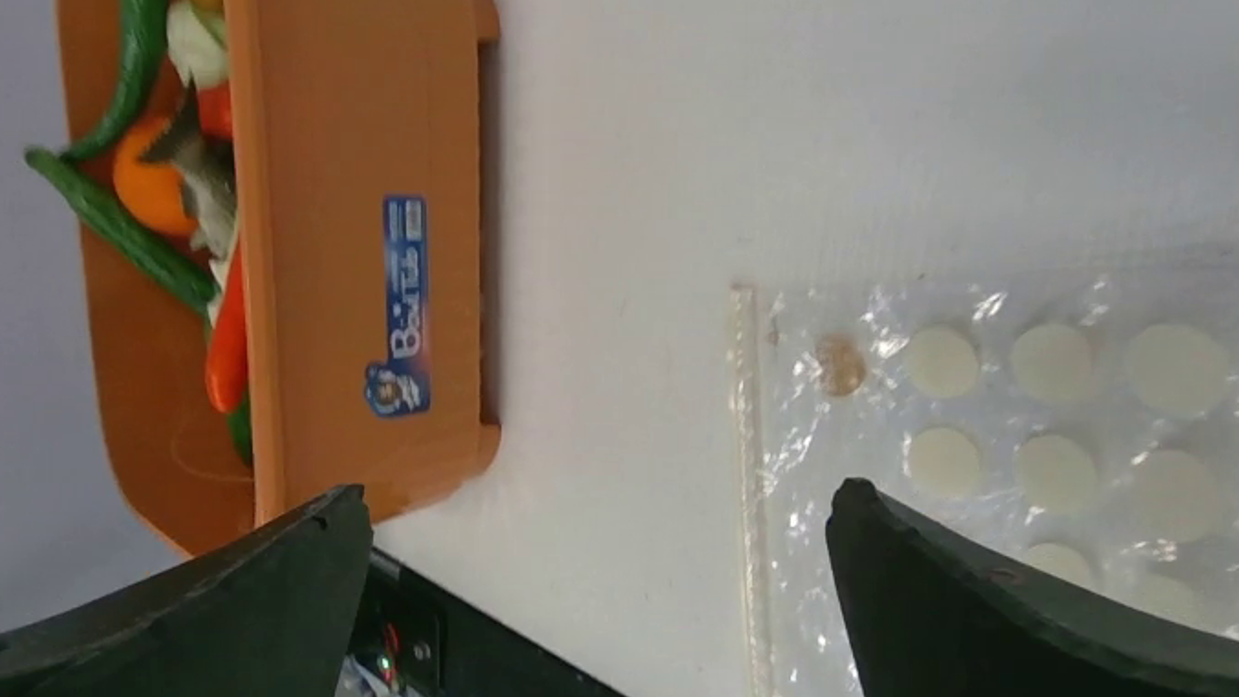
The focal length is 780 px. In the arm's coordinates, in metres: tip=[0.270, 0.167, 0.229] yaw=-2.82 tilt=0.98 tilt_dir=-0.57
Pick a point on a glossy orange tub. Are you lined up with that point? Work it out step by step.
Glossy orange tub: pixel (359, 30)
Spot straight below the gripper: (969, 367)
Error right in the image: about -0.266 m
Error up in the image: about 0.155 m
Image right, in the arm's axes = (cos(yaw), sin(yaw)) = (cos(-2.82), sin(-2.82)) = (-0.949, -0.316)
Image up, in the arm's axes = (-sin(yaw), cos(yaw)) = (0.316, -0.949)
Move = error right * image right + error up * image up = -0.266 * (-0.949, -0.316) + 0.155 * (0.316, -0.949) = (0.301, -0.063) m
Target = tip + move = (0.270, 0.167) + (0.301, -0.063) = (0.571, 0.104) m
Length of the move = sqrt(0.301^2 + (-0.063)^2) = 0.308 m
Lined up (within 0.02 m)? 0.308 >= 0.02, so no
